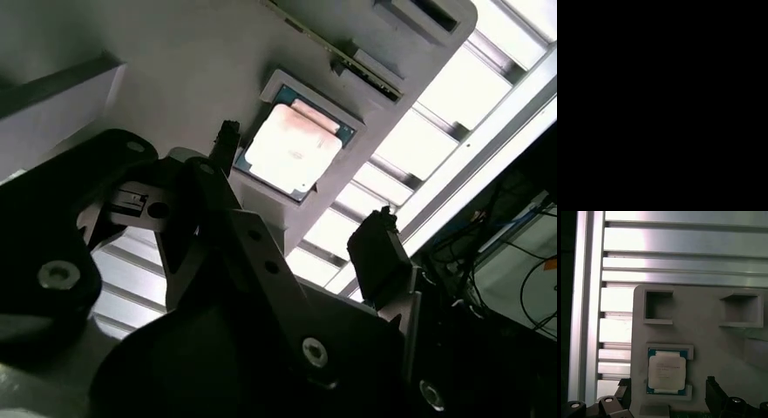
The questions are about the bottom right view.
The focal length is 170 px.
Depth to the chip @ (667,372), please. I need it in centimetres. Leave out the unit.
19.8

I want to know how far the spot at pixel (569,329) is from the camera. I need it in centimetres. Leave out the unit.
102.6

Looking at this photo, would you say the spot at pixel (736,292) is nearer to the camera than the spot at pixel (693,249)? Reply YES or NO.
YES

How far does the spot at pixel (695,311) lie from the point of view of this shot? I need it in centimetres. Leave out the unit.
21.7

Is the spot at pixel (758,341) or is the spot at pixel (676,269) the farther one from the camera?
spot at pixel (676,269)

How far is the chip @ (667,372) from the spot at pixel (758,341)? I need it in centimetres. Leave out the unit.
10.7

Work out how far the spot at pixel (728,299) is from the camera's viewpoint. I need it in centimetres. Leave out the unit.
21.2

how far away is the spot at pixel (728,299) from the spot at pixel (736,292)
I need it in centimetres. Leave out the unit.
3.0

